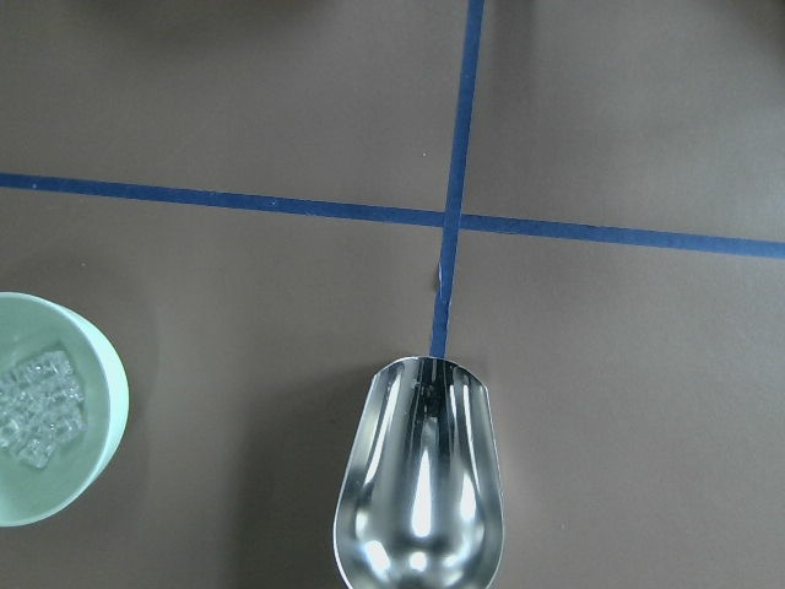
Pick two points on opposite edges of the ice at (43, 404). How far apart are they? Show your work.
Actual size ≈ 7.6 cm
Endpoints: (43, 352), (43, 466)
Size in pixels = 466 - 352 = 114 px
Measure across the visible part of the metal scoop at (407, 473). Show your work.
Actual size ≈ 9.3 cm
Endpoints: (346, 473), (498, 473)
Size in pixels = 498 - 346 = 152 px
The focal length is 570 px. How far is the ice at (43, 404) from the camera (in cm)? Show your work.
Depth = focal length * actual size / size in pixels = 570 * 7.6 / 114 = 38.0 cm
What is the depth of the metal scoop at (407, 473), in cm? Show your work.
Depth = focal length * actual size / size in pixels = 570 * 9.3 / 152 = 34.9 cm
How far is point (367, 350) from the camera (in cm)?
37.2
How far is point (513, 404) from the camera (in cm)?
36.3
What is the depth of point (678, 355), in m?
0.356
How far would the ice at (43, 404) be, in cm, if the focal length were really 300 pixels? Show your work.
Depth = focal length * actual size / size in pixels = 300 * 7.6 / 114 = 20.0 cm
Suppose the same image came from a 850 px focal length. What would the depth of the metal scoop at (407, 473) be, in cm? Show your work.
Depth = focal length * actual size / size in pixels = 850 * 9.3 / 152 = 52.0 cm
